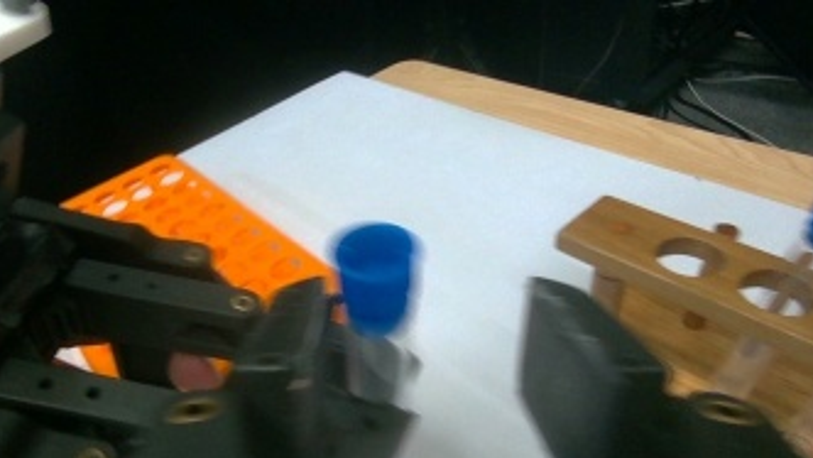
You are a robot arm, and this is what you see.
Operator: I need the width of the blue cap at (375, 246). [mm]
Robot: 12 mm
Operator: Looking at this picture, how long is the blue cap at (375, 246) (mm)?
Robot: 22 mm
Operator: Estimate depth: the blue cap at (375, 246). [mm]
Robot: 103 mm
